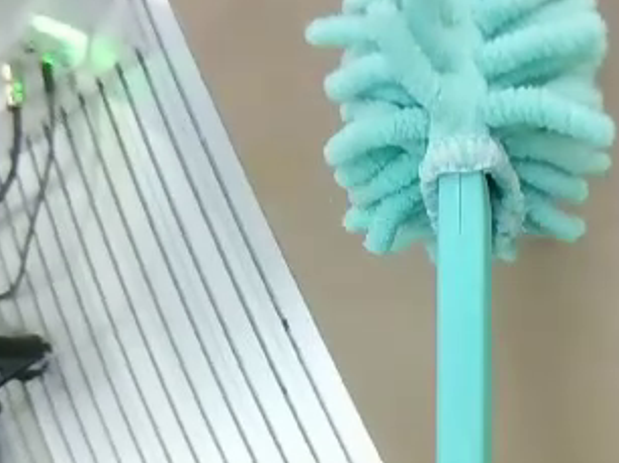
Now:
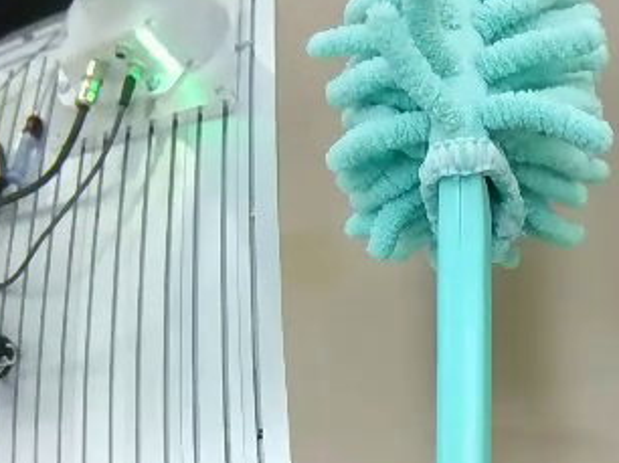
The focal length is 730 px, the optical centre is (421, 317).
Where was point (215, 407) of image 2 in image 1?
[238, 315]
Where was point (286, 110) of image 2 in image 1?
[200, 44]
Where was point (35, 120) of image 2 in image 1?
out of view
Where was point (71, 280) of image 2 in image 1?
[68, 260]
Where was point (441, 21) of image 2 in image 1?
moved
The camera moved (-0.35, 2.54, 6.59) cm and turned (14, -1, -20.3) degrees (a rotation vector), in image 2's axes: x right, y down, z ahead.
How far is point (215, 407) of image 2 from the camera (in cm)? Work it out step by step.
Match in image 1: (238, 315)
Lens distortion: too large to triangulate
Depth by eye ≈ 62.1 cm
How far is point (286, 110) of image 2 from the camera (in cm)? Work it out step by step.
Match in image 1: (200, 44)
Lens distortion: too large to triangulate
Depth by eye ≈ 55.0 cm
